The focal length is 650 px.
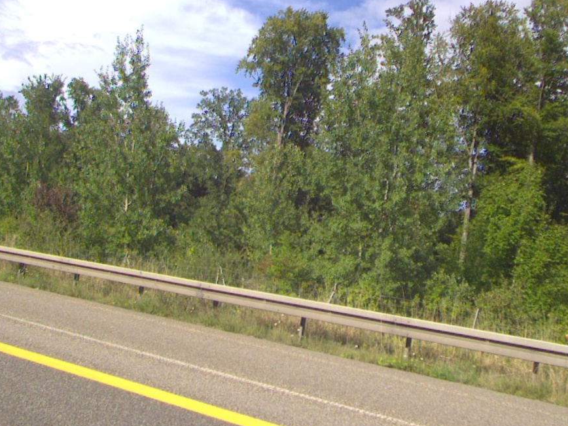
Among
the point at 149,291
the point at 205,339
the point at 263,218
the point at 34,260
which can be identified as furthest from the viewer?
the point at 263,218

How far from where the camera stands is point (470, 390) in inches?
335

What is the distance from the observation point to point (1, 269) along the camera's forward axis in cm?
1594

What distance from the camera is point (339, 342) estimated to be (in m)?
11.5

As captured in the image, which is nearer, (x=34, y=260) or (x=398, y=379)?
(x=398, y=379)

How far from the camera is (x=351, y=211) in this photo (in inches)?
972

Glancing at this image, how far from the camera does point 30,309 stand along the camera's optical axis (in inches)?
420

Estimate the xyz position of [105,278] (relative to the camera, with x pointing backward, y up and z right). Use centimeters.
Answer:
(-1376, -136, -383)

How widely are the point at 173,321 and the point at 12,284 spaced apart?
4.78 meters

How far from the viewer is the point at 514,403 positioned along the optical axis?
8142 mm

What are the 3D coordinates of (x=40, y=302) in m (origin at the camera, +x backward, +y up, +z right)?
(-11.76, -1.59, -4.48)

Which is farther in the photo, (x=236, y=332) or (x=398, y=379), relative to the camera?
(x=236, y=332)

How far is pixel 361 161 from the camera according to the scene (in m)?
22.3

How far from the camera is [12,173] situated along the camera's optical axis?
36.2 metres

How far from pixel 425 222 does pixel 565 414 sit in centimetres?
1590

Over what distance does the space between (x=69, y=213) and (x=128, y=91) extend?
712 centimetres

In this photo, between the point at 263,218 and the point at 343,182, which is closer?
the point at 343,182

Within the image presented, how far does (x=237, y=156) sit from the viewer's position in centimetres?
6664

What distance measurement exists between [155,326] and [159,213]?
71.5 feet

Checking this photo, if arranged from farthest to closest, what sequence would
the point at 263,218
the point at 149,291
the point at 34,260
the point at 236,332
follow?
the point at 263,218 → the point at 34,260 → the point at 149,291 → the point at 236,332

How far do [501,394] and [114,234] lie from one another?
21947mm

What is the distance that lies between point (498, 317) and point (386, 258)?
13.1 ft

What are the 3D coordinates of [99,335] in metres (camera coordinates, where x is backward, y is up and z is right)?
(-8.98, -1.66, -2.61)
